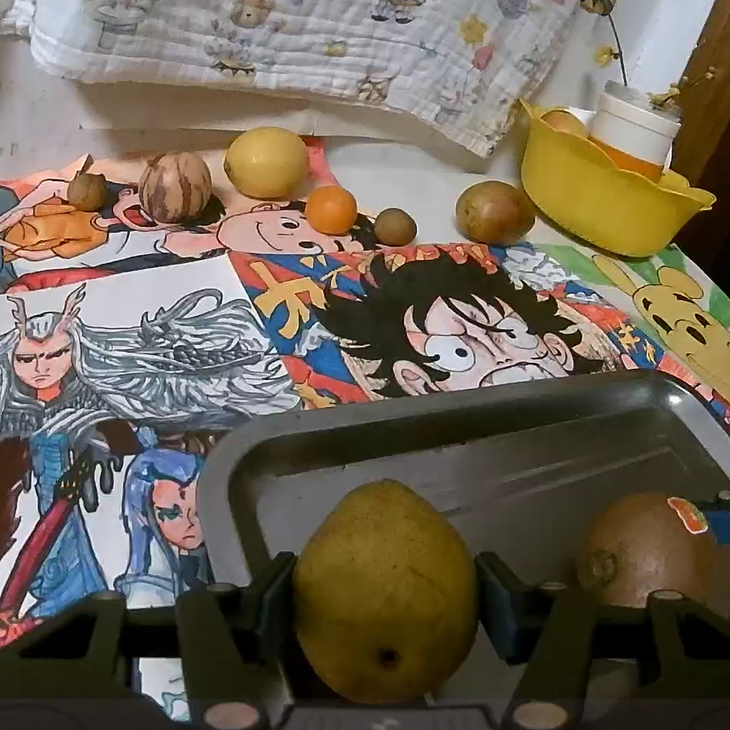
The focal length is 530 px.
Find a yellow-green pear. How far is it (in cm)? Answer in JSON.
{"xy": [388, 583], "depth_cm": 12.0}
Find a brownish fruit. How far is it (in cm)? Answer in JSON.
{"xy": [494, 213], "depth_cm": 36.4}
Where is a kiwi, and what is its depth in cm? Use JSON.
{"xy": [643, 548], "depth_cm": 16.3}
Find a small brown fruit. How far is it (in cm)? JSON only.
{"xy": [86, 190], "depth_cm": 27.5}
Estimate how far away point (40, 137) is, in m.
0.272
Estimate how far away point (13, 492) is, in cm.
15.0
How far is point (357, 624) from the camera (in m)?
0.118
